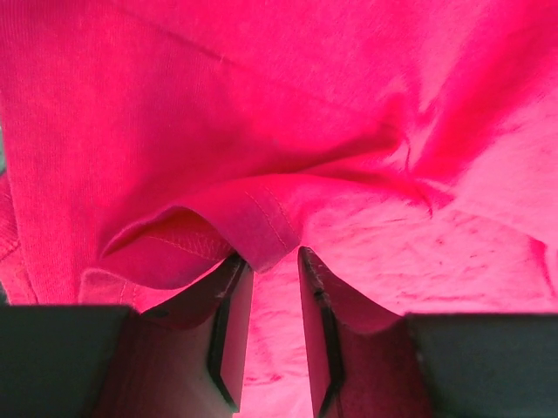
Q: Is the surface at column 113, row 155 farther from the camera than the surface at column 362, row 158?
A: no
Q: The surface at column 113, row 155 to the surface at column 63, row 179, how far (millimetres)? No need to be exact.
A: 19 mm
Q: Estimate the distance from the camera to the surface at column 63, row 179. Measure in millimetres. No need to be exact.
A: 119 mm
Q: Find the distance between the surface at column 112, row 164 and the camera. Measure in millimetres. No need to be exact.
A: 123 mm
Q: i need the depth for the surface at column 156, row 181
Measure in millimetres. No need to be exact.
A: 132 mm
